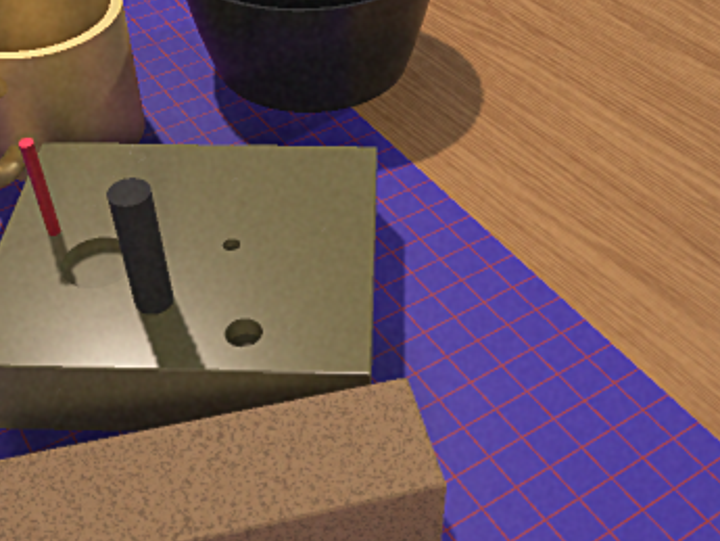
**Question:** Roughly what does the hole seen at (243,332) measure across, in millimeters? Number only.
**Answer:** 12

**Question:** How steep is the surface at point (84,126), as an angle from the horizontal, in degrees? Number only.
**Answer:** 89

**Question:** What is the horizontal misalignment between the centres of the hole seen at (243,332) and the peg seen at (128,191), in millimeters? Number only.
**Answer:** 34

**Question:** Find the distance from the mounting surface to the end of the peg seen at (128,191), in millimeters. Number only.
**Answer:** 47

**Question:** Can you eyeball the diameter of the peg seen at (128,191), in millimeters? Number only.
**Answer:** 13

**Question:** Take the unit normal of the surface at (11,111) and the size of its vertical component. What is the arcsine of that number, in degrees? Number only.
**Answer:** 1

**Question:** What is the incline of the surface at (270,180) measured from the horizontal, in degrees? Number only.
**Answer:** 0

